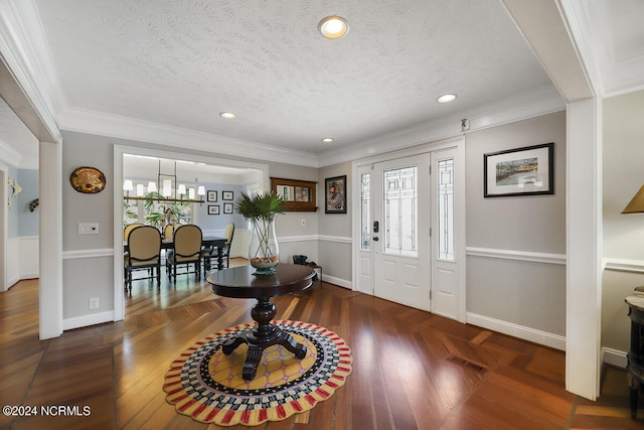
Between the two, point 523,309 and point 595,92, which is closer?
point 595,92

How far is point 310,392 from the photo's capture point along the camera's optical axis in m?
1.89

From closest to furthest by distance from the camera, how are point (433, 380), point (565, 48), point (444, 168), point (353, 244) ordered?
point (565, 48), point (433, 380), point (444, 168), point (353, 244)

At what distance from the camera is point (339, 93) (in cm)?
256

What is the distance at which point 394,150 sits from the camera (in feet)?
12.6

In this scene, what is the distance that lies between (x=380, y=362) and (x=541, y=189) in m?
2.20

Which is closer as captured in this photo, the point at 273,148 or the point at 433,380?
the point at 433,380

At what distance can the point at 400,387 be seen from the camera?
1.95m

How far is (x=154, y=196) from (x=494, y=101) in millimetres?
6734

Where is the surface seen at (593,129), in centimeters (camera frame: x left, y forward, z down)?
(-179, 178, -57)

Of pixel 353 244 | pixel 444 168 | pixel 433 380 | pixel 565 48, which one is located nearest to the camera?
pixel 565 48

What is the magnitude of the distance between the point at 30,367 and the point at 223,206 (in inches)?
242

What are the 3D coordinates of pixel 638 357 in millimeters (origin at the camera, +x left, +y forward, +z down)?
(-1989, 1688, 898)

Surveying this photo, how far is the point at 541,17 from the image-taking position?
3.74 ft

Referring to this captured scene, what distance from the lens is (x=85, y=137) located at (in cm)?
302

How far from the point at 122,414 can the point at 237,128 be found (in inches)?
120

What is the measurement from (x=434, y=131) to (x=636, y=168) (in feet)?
5.81

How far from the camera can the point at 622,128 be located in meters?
2.13

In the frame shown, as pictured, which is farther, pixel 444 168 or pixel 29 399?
pixel 444 168

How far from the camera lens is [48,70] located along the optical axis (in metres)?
2.08

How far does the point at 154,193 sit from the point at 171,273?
1.87 meters

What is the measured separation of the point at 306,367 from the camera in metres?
2.20

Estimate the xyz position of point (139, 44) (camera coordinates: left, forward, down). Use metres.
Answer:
(1.24, 1.82, -1.15)
